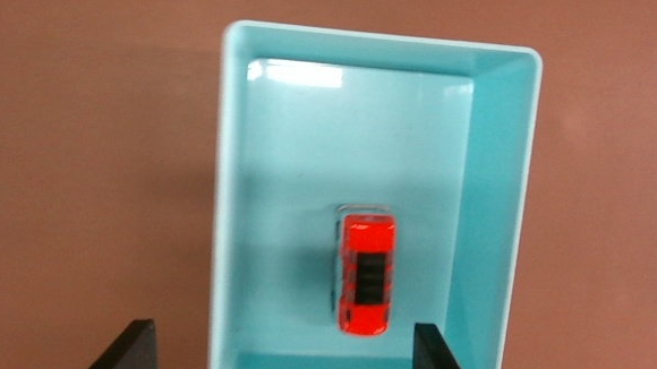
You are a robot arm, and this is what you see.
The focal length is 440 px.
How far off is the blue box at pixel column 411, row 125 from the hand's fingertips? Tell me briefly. Close to 316 mm.
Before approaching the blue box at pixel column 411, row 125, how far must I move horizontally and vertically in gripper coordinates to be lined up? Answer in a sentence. The gripper should go 108 mm to the right and 77 mm up.
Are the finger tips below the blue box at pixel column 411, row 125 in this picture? Yes.
